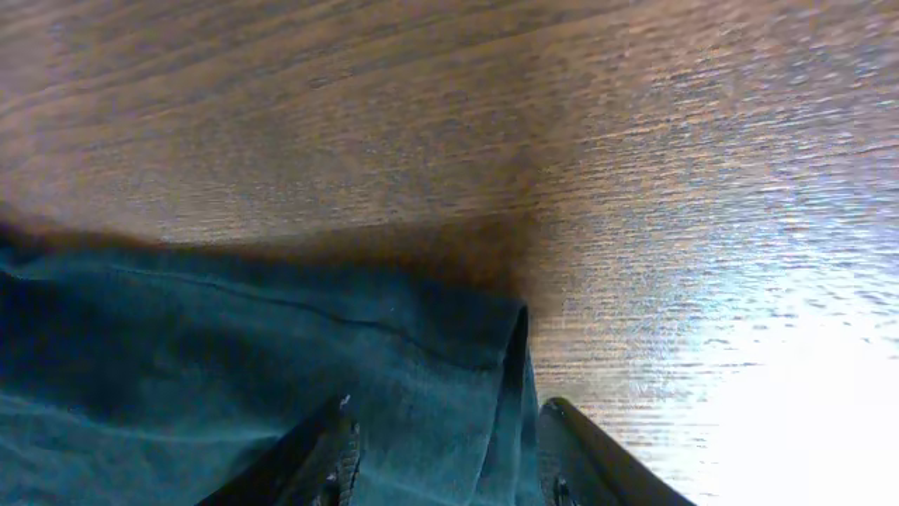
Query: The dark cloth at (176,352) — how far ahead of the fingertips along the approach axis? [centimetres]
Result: 4.9 cm
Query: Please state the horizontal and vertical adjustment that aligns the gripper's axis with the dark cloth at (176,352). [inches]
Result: Left 3.5 in; down 0.8 in
